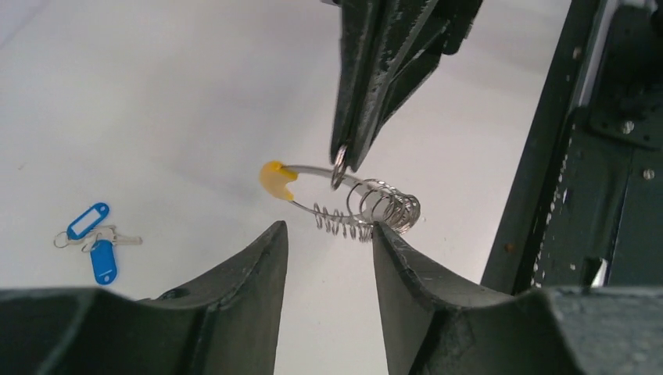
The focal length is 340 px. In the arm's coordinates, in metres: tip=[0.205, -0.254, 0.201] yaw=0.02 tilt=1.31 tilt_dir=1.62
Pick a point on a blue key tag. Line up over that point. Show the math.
Blue key tag: at (93, 216)
Where the gripper would land: (346, 289)
Offset right in the picture ~ -0.275 m
Offset up in the picture ~ 0.079 m
Picture right, in the arm's axes = (cos(yaw), sin(yaw)) = (cos(0.02), sin(0.02)) = (1.000, 0.020)
Picture up, in the arm's axes = (-sin(yaw), cos(yaw)) = (-0.020, 1.000)
Move = offset right * picture right + offset up * picture up = -0.275 * (1.000, 0.020) + 0.079 * (-0.020, 1.000) = (-0.277, 0.073) m
New position = tip + move = (0.205, -0.254) + (-0.277, 0.073) = (-0.072, -0.181) m
Distance to move = sqrt((-0.277)**2 + 0.073**2) = 0.286 m
Lined up before the move (within 0.02 m)? 0.286 >= 0.02, so no
